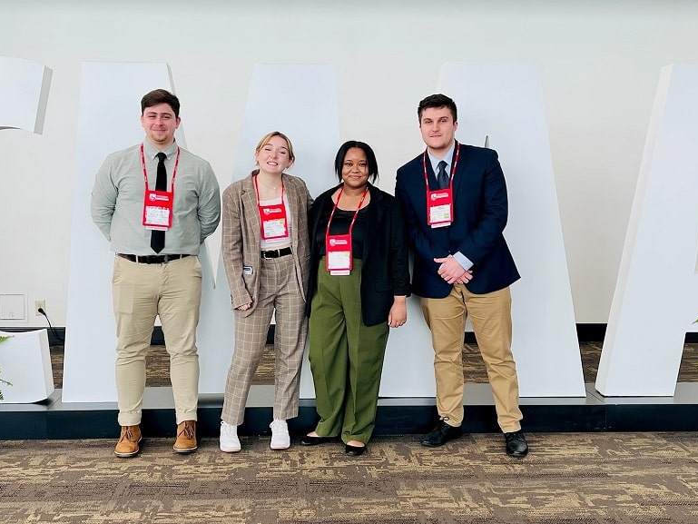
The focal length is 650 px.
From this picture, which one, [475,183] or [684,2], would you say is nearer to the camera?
[475,183]

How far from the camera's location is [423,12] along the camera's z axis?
5.23 m

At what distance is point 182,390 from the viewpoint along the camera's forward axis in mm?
2972

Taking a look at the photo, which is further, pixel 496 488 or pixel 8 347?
pixel 8 347

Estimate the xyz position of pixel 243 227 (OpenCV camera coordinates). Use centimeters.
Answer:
(-47, -15, 286)

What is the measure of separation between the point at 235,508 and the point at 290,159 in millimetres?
1459

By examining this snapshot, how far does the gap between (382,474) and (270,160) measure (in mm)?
1413

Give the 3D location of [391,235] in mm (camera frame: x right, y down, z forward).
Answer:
(188, -117, 2899)

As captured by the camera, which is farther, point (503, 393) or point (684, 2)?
point (684, 2)

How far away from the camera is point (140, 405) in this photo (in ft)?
9.73

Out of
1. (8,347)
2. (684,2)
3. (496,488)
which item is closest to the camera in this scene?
(496,488)

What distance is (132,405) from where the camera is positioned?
2.94m

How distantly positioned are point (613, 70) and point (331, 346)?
3881mm

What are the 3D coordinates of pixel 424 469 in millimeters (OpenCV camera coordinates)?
(318, 880, 2775)

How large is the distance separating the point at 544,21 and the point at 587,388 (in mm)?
3136

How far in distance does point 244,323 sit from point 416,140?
2921 millimetres

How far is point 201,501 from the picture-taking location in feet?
7.96

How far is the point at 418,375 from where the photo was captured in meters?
3.40

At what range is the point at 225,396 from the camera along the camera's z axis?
2980 mm

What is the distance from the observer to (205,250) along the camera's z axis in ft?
10.7

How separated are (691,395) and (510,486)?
4.76ft

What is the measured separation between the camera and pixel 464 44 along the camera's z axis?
17.3ft

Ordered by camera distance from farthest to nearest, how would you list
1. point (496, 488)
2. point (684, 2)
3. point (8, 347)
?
point (684, 2)
point (8, 347)
point (496, 488)
